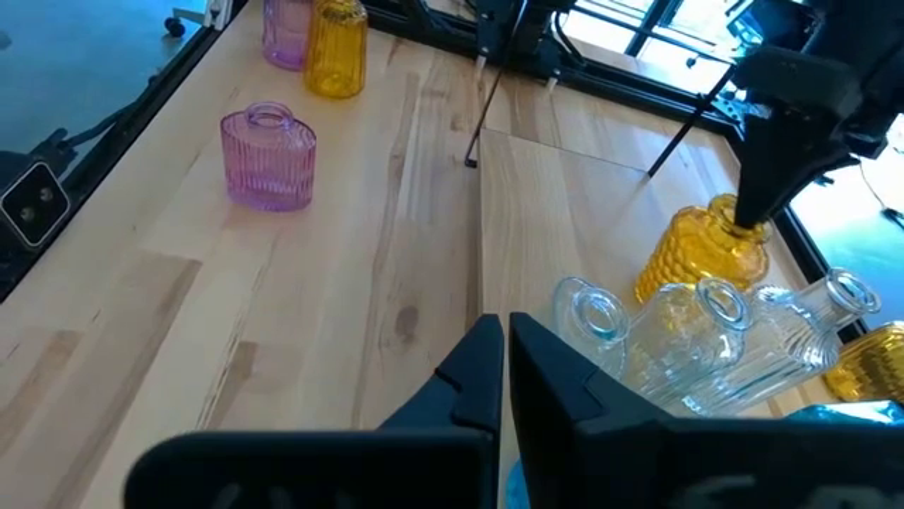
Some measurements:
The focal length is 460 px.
Scanning the photo from top to bottom, do you reach the yellow vase located at (865, 379) after the ribbed pink vase located at (269, 139)?
Answer: yes
Which half, bottom or top, does the yellow vase located at (865, 379) occupy after the frame is given a three-quarter turn anticlockwise?
Answer: bottom
If the ribbed pink vase located at (269, 139) and the yellow vase located at (865, 379) swapped places, which one would move rightward in the picture, the yellow vase located at (865, 379) or the ribbed pink vase located at (269, 139)?
Answer: the ribbed pink vase
In the camera image, which way does the gripper travel when it goes straight from the ribbed pink vase located at (269, 139) over to the small amber vase located at (708, 248): left or right?
Answer: right
If the photo were rotated a quarter turn counterclockwise, would the small amber vase located at (708, 248) end up nearer the top or bottom?
Answer: top
